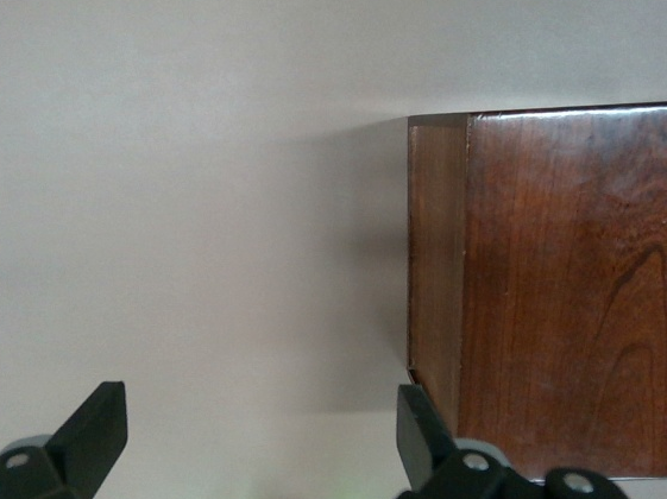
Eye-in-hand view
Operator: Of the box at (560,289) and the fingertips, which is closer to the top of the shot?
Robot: the box at (560,289)
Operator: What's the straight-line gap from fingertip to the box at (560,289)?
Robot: 330 mm
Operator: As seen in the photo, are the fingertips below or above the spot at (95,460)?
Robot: above
